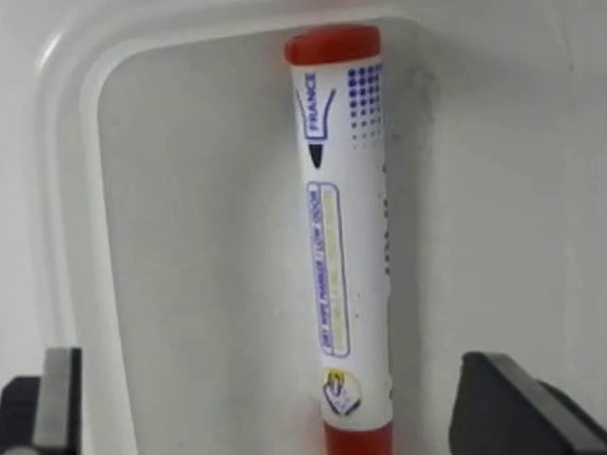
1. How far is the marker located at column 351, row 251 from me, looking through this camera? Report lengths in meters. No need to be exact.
0.22 meters.
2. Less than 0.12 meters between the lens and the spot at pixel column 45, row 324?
No.
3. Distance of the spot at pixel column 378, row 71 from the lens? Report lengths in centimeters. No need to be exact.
22 centimeters.
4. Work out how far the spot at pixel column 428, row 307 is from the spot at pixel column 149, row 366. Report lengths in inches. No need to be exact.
3 inches.
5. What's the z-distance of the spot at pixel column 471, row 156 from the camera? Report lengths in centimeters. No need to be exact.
24 centimeters.
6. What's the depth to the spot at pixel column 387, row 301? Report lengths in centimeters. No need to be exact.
23 centimeters.
